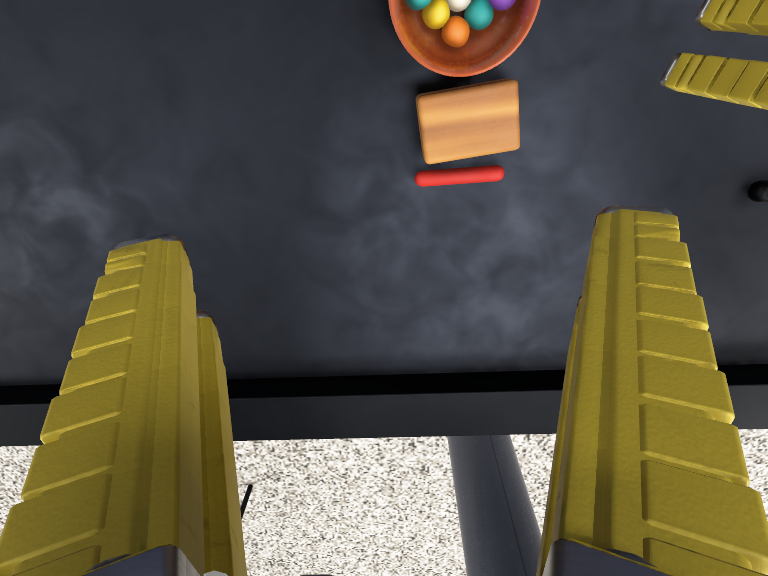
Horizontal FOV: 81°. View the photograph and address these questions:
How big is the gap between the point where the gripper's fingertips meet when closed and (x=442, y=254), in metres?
0.356

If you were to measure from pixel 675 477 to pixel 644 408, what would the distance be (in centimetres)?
1.2

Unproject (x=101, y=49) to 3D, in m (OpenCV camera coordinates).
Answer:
(-0.261, -0.220, 0.412)

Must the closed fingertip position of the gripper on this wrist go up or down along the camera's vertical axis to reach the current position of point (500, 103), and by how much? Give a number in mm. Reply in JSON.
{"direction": "up", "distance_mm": 157}

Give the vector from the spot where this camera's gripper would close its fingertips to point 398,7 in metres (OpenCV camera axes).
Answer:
(0.011, -0.226, 0.218)

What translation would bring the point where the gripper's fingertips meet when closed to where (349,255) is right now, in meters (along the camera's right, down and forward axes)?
(-0.040, -0.033, 0.351)

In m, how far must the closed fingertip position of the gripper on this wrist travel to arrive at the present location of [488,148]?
0.302

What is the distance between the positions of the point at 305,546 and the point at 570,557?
2.373 metres

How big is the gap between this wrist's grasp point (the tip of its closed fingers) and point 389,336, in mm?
402

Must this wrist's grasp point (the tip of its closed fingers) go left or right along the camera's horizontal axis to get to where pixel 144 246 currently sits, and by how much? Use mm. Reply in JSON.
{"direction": "left", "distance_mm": 71}

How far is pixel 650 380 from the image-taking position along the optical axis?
0.074 m

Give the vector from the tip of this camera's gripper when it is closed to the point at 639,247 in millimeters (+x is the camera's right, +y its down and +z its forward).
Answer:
(60, -7, -40)

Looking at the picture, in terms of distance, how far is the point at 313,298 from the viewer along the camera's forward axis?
52.3 centimetres

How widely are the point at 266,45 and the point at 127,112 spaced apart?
15.4 centimetres

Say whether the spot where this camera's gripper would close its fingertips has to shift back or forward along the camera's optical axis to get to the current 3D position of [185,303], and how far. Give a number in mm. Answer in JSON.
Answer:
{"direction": "back", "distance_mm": 34}

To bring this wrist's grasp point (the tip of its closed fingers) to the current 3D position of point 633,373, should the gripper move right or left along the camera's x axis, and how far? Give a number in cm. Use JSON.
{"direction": "right", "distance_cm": 4.2}

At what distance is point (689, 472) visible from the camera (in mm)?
61

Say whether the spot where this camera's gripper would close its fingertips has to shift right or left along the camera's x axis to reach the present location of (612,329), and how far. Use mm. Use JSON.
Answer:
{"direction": "right", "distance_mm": 43}

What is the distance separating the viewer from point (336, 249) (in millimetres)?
495

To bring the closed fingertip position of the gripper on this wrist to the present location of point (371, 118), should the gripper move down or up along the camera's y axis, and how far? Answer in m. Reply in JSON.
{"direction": "up", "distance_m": 0.162}
